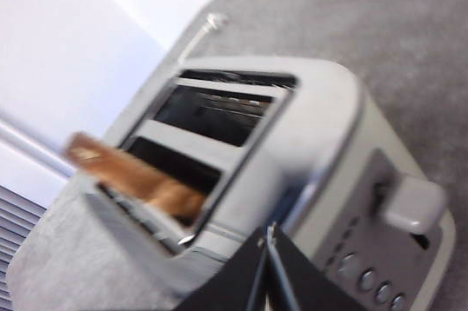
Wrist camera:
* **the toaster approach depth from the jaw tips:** 8.5 centimeters
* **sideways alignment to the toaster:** right 0.8 centimeters
